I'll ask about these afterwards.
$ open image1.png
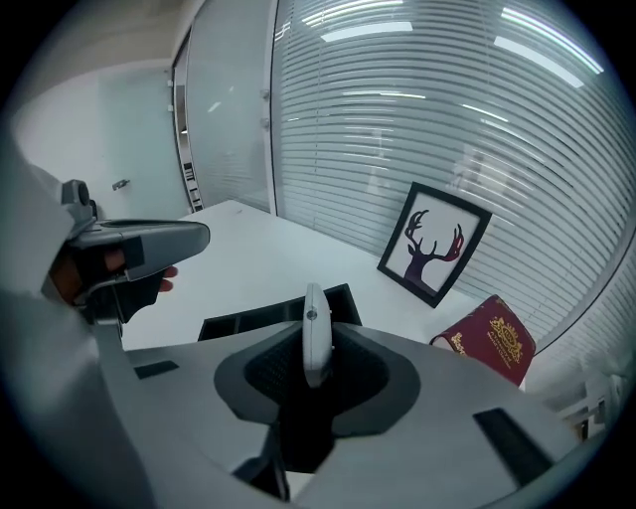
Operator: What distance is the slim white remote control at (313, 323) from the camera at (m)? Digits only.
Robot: 0.09
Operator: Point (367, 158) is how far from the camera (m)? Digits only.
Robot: 0.31
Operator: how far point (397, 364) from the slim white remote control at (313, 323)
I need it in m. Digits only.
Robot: 0.06
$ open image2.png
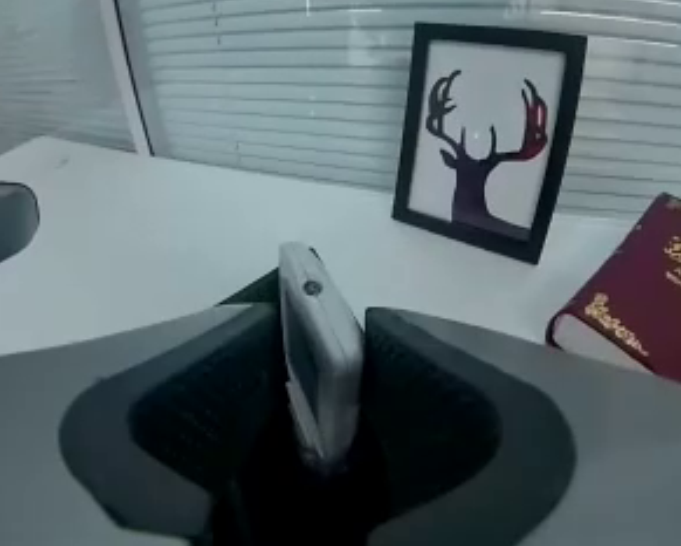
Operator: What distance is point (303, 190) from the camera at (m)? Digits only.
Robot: 0.46
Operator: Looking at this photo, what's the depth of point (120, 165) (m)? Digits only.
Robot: 0.52
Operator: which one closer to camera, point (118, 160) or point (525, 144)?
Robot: point (525, 144)
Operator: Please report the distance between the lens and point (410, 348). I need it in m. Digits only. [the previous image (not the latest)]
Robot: 0.06
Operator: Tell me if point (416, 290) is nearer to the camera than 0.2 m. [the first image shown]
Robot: no
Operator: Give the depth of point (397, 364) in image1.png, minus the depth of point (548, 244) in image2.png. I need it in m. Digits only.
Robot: -0.31
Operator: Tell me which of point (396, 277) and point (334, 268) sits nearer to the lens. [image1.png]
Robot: point (396, 277)
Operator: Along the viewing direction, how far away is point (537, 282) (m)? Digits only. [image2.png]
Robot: 0.33
